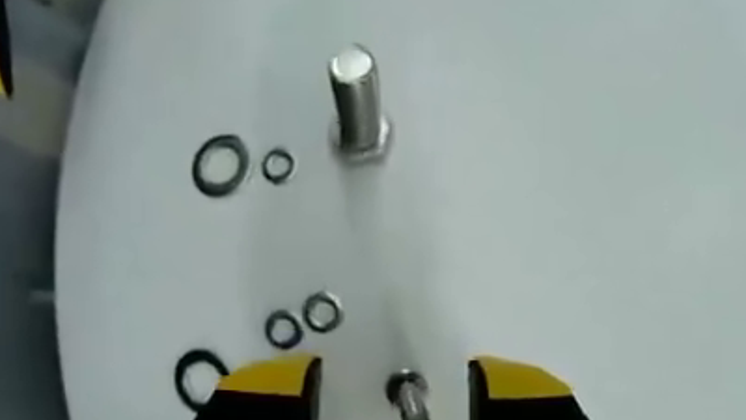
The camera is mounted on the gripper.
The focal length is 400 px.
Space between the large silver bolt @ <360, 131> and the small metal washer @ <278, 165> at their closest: 2 centimeters
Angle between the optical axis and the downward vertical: 15 degrees
